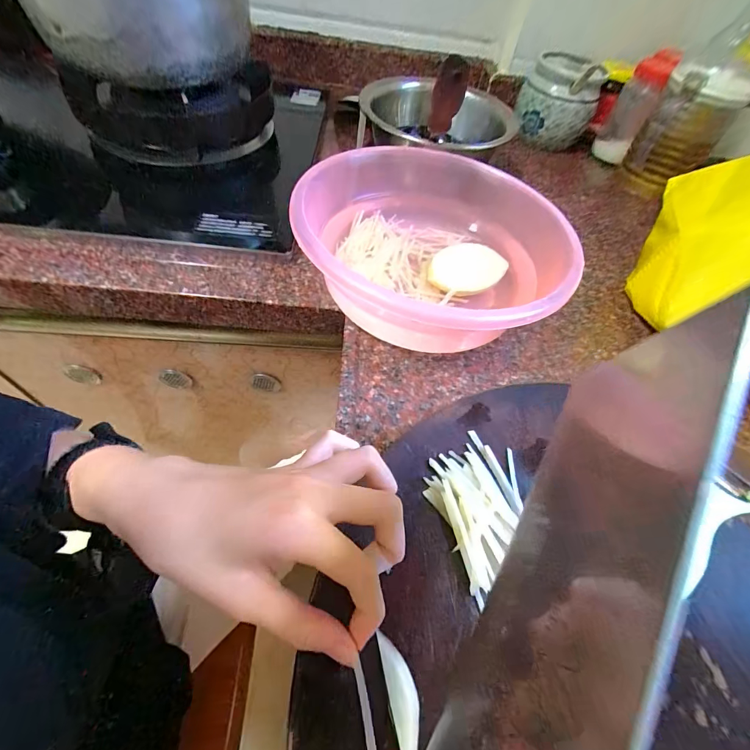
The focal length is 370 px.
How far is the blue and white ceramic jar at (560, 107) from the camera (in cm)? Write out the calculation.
Opposite edges: (576, 55), (539, 147)
True size ≈ 15.4 cm
Apparent size = sqrt((576 - 539)^2 + (147 - 55)^2) = 99 px
Distance from the camera = focal length * true size / apparent size = 370 * 15.4 / 99 = 57.6 cm
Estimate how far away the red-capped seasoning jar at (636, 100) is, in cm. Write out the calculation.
Opposite edges: (667, 48), (602, 162)
True size ≈ 19.5 cm
Apparent size = sqrt((667 - 602)^2 + (162 - 48)^2) = 131 px
Distance from the camera = focal length * true size / apparent size = 370 * 19.5 / 131 = 55.1 cm
